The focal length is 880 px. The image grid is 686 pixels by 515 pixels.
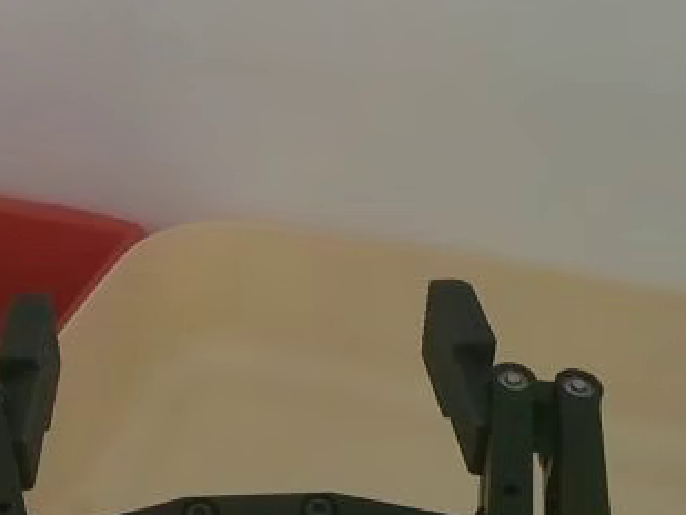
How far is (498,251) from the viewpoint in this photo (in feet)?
1.389

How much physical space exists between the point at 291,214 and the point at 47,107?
0.141 metres

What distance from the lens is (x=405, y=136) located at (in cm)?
40.8

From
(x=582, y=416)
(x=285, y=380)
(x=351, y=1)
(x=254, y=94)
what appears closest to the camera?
(x=582, y=416)

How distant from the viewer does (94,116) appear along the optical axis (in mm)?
438

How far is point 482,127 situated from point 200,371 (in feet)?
0.600

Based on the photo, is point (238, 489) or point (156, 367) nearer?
point (238, 489)

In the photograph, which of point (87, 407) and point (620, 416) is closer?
point (87, 407)

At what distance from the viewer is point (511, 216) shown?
0.415m

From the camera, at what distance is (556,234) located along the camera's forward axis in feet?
1.357

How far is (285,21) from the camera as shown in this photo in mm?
390

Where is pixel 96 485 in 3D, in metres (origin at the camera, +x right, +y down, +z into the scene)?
(-0.108, 0.100, 0.385)

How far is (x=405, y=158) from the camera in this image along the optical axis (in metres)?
0.413

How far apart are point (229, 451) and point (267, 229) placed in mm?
105

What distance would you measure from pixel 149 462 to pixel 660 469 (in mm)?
219

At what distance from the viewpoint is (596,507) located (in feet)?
0.459

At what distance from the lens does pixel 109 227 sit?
0.433m

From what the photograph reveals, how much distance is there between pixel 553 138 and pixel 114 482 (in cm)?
24.4

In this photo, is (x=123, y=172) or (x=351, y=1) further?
(x=123, y=172)

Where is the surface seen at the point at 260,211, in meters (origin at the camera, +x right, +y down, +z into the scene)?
(-0.042, -0.023, 0.447)

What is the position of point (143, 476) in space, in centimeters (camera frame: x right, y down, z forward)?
(-8.9, 9.7, 39.3)

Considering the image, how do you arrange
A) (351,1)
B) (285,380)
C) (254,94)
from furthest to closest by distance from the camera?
(285,380) → (254,94) → (351,1)

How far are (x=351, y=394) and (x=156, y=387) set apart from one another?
0.096 metres
